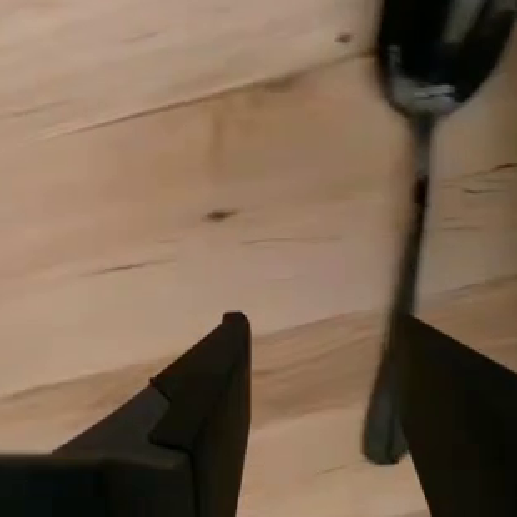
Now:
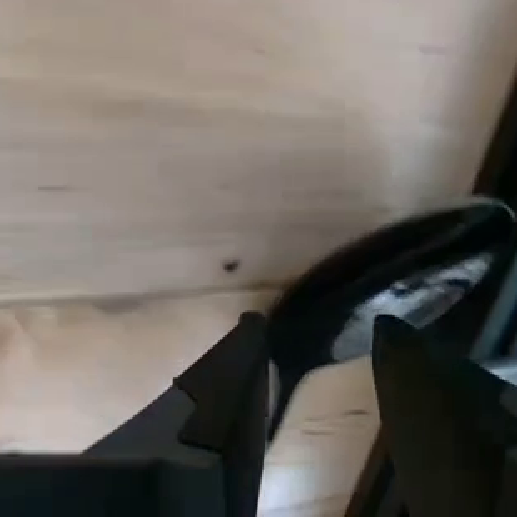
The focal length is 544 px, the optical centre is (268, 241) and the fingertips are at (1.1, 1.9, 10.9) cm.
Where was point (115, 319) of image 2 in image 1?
[281, 97]
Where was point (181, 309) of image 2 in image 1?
[318, 83]
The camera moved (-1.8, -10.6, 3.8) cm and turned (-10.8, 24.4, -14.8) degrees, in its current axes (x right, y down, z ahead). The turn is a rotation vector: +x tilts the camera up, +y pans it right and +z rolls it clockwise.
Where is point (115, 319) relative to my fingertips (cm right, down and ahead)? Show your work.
In image 1: (281, 97)
Lens distortion: small
With the camera's turn undone = (281, 97) rotated by (10.8, -24.4, 14.8) degrees = (90, -59)
Shift in y = -59 - 319 = -378 px
Pixels from centre = -59 - 241 = -300 px
Depth = (focal length * move down - pixels from centre * move ahead) / shift = (544 * (-10.6) - (-300) * 3.8) / (-378) = (-5766.4 - (-1140)) / (-378) = -4626.4 / (-378) = 12.2 cm
Right of the camera = (x - centre x) * depth / focal length = (115 - 268) * 12.2 / 544 = -3.4 cm
Down from the camera = (y - centre y) * depth / focal length = (319 - 241) * 12.2 / 544 = 1.7 cm
From the fingertips = (right, down, depth) - fingertips = (-3.4, 1.7, 12.2) - (1.1, 1.9, 10.9) = (-4.5, -0.2, 1.3) cm
Between the fingers? maybe
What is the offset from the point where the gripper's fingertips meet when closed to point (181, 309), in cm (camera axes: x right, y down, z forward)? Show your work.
In image 1: (318, 83)
Lens distortion: small
With the camera's turn undone = (318, 83) rotated by (10.8, -24.4, 14.8) degrees = (135, -56)
Shift in y = -56 - 309 = -365 px
Pixels from centre = -56 - 241 = -297 px
Depth = (focal length * move down - pixels from centre * move ahead) / shift = (544 * (-10.6) - (-297) * 3.8) / (-365) = (-5766.4 - (-1128.6)) / (-365) = -4637.8 / (-365) = 12.7 cm
Right of the camera = (x - centre x) * depth / focal length = (181 - 268) * 12.7 / 544 = -2.0 cm
Down from the camera = (y - centre y) * depth / focal length = (309 - 241) * 12.7 / 544 = 1.6 cm
From the fingertips = (right, down, depth) - fingertips = (-2.0, 1.6, 12.7) - (1.1, 1.9, 10.9) = (-3.1, -0.3, 1.8) cm
Between the fingers? no
